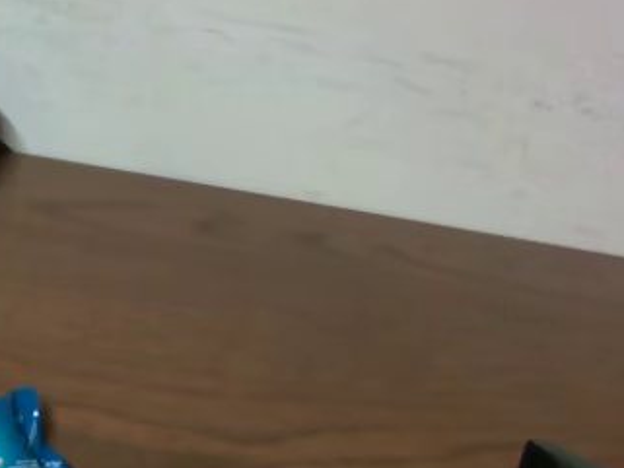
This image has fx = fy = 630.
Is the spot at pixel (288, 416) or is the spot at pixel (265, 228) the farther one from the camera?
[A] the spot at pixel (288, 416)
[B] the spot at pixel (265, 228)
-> B
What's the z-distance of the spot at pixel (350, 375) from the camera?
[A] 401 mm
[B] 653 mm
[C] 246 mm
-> A
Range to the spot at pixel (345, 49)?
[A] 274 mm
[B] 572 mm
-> B
